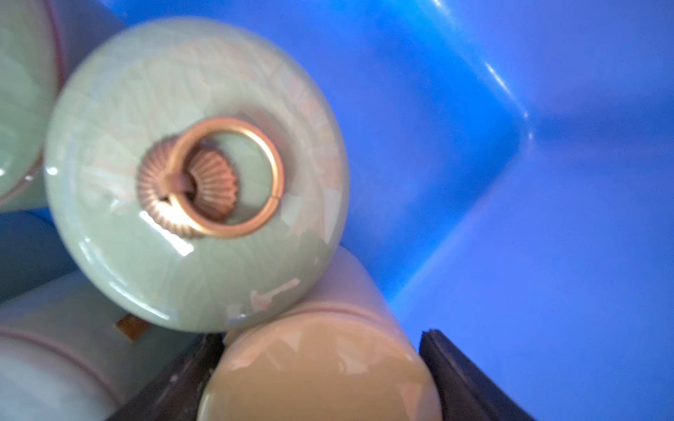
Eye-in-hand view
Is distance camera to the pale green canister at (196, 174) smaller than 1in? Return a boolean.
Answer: False
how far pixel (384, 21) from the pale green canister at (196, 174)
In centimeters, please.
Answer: Around 15cm.
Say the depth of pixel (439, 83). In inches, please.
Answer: Around 6in.
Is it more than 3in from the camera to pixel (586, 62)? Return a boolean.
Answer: True
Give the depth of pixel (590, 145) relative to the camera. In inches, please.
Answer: Around 5in.
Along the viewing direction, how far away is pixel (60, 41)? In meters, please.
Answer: Around 0.06m.
